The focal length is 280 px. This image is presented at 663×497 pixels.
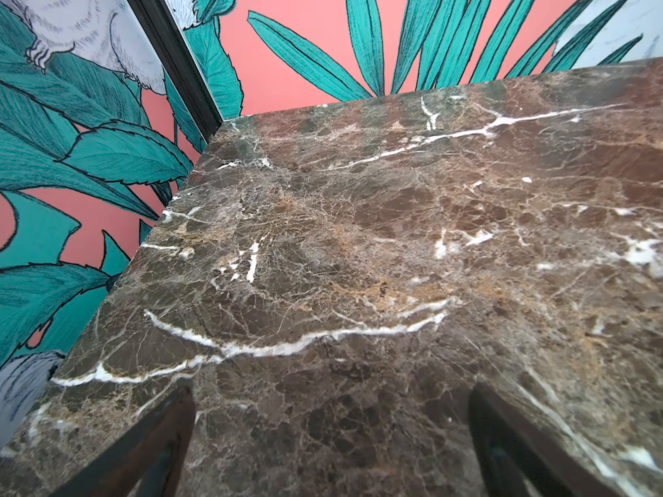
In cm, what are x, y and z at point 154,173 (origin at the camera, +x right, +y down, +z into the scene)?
(-23.5, -9.4, 36.5)

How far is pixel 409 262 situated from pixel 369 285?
0.034 m

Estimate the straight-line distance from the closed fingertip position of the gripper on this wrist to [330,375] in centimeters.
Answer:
7.7

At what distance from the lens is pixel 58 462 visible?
170 millimetres

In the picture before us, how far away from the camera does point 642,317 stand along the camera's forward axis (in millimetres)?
155

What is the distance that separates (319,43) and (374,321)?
347 mm

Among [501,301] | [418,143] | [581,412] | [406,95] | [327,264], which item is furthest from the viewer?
[406,95]

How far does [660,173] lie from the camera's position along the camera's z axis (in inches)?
8.12

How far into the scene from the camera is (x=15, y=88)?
227 mm

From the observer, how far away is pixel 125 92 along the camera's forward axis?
32.6 centimetres

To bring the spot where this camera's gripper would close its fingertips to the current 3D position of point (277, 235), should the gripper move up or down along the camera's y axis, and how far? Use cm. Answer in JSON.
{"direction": "up", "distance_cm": 5.9}

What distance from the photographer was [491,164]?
0.247m

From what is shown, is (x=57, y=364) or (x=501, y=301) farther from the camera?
(x=57, y=364)

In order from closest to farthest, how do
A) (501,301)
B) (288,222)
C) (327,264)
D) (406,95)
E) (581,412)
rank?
(581,412) < (501,301) < (327,264) < (288,222) < (406,95)

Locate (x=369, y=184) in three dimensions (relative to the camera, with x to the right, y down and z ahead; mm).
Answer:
(36, -57, 264)

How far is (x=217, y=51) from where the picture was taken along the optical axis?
15.01 inches

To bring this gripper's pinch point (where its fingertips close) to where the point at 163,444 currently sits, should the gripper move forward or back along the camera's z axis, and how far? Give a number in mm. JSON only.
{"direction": "back", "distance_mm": 17}

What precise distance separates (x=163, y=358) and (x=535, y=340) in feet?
0.779

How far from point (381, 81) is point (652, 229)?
32.0 cm

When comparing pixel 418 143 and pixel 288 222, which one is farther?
pixel 418 143

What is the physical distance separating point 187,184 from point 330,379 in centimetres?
27.4

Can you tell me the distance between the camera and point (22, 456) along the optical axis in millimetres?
177

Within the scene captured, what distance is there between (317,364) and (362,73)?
1.188 feet

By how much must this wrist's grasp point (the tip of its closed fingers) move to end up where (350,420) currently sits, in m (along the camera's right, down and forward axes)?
(0.012, 0.039, 0.058)

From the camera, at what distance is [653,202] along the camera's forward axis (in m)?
0.194

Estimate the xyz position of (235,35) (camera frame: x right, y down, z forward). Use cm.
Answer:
(-12.8, -26.7, 36.5)

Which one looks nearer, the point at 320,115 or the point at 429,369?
the point at 429,369
